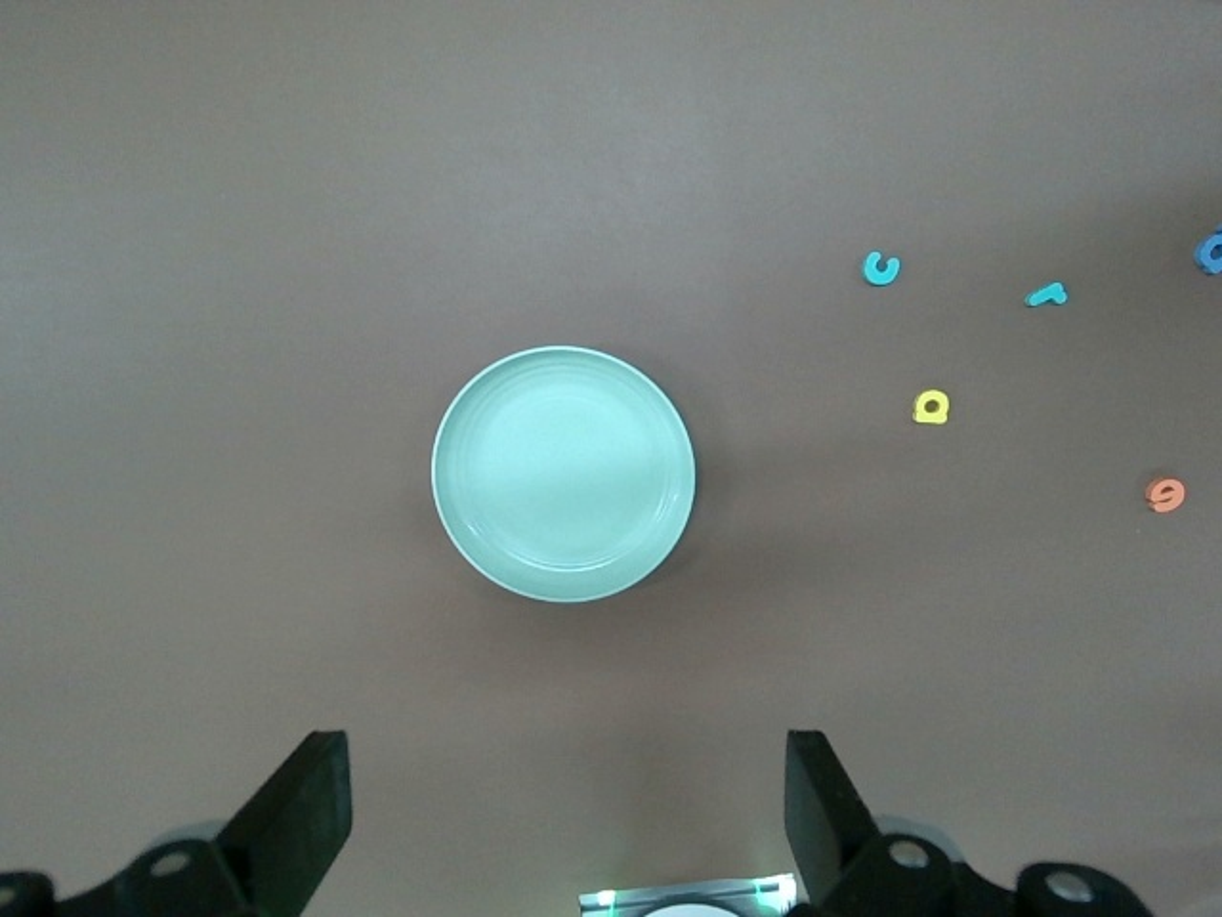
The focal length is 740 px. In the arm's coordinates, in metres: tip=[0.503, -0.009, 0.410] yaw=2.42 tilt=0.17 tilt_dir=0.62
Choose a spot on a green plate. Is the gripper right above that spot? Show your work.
Green plate: at (566, 474)
Going straight down, the gripper lands at: (623, 412)
Offset right in the picture ≈ -0.045 m
Offset up in the picture ≈ -0.047 m
Picture right, in the arm's axes = (cos(yaw), sin(yaw)) = (cos(2.42), sin(2.42)) = (-0.751, 0.661)
Picture up, in the arm's axes = (-sin(yaw), cos(yaw)) = (-0.661, -0.751)
Move = offset right × picture right + offset up × picture up = -0.045 × (-0.751, 0.661) + (-0.047) × (-0.661, -0.751) = (0.065, 0.006) m
New position = tip + move = (0.503, -0.009) + (0.065, 0.006) = (0.568, -0.003) m
Distance to move = √(0.065² + 0.006²) = 0.065 m
Lined up (within 0.02 m)? 0.065 ≥ 0.02, so no
